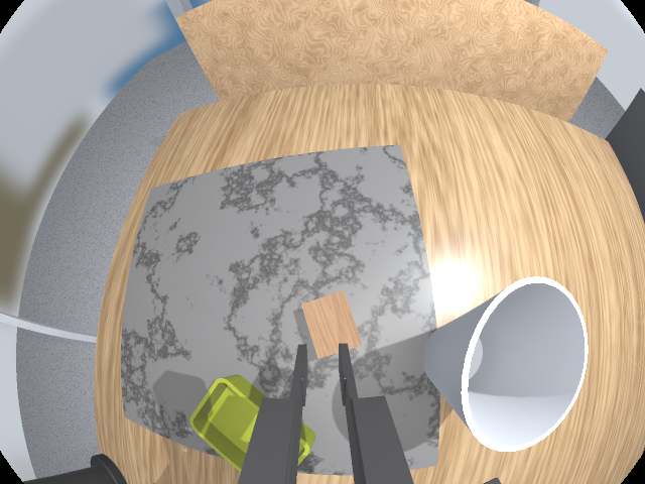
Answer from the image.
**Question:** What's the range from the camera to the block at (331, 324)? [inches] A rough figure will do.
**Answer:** 7 in.

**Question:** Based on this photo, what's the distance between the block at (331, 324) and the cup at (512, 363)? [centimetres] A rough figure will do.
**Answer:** 15 cm.

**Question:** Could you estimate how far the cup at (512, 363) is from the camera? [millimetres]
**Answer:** 119 mm.

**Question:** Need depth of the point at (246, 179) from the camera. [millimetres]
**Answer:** 274 mm.

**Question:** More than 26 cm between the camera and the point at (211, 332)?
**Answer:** No.

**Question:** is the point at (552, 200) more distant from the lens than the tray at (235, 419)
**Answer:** Yes.

